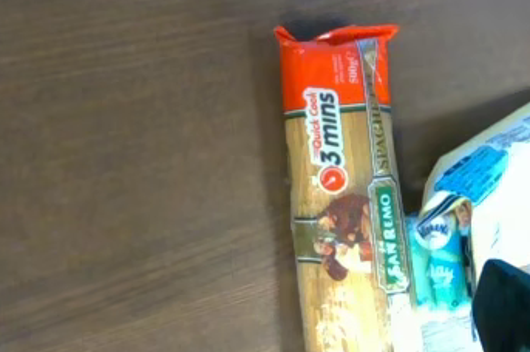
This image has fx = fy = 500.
Question: gripper to the pasta packet at x=348, y=221: go left or go right?
(A) right
(B) left
Answer: A

Question: Tell me the along-axis distance from the gripper's tips to the pasta packet at x=348, y=221.
(A) 21.3 centimeters
(B) 71.3 centimeters
(C) 130.5 centimeters
(D) 39.0 centimeters
Answer: A

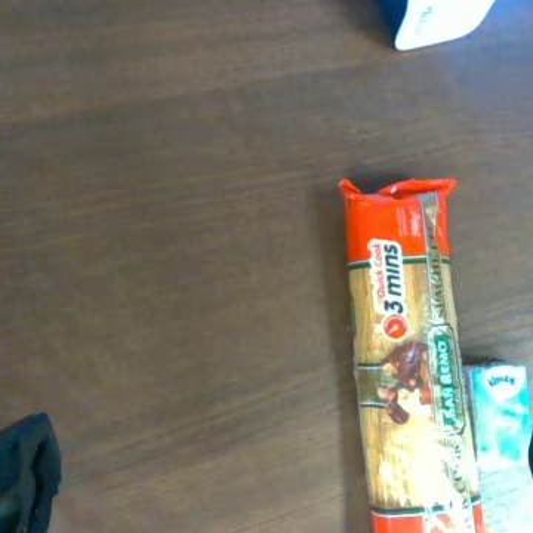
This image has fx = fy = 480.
Question: gripper to the long package at x=409, y=370: go left or go right?
(A) left
(B) right
Answer: B

Question: Tell me the along-axis distance from the gripper's tips to the long package at x=409, y=370.
(A) 21.3 centimeters
(B) 41.2 centimeters
(C) 80.0 centimeters
Answer: A

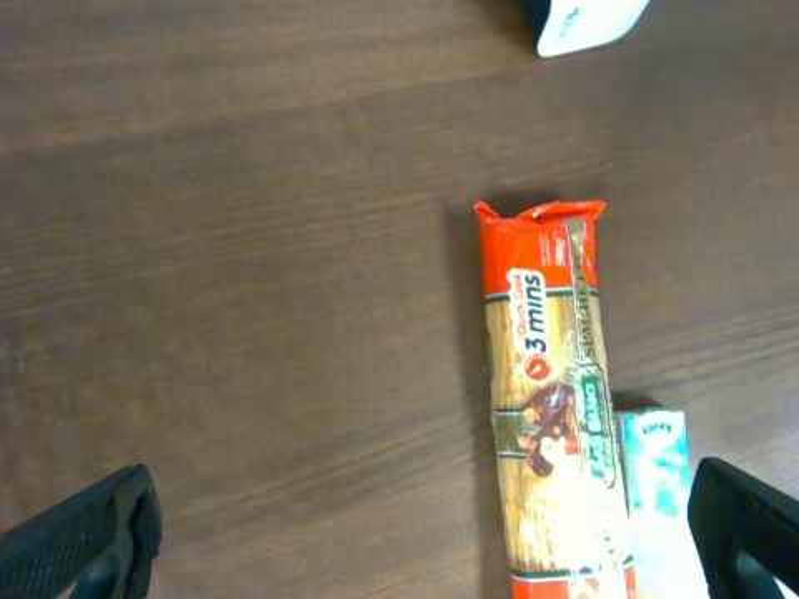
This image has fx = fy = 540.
Question: gripper to the pasta packet at x=553, y=415: go left or go right?
(A) left
(B) right
Answer: B

Question: Tell me the along-axis distance from the gripper's tips to the pasta packet at x=553, y=415.
(A) 21.3 centimeters
(B) 10.8 centimeters
Answer: A

